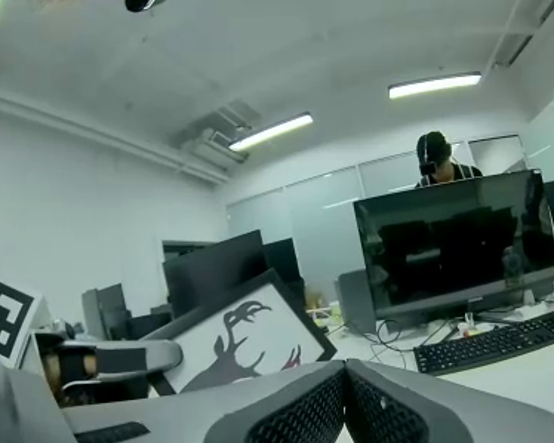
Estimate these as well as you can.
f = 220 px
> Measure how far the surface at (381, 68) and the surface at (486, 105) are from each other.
5.6 ft
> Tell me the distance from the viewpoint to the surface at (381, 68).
9.0 ft
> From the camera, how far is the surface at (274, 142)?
12.6 ft
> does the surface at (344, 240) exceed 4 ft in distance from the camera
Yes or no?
Yes
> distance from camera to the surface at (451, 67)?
7.9 ft
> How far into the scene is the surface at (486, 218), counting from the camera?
1.5 ft
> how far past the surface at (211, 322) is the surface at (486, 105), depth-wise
6.7 ft
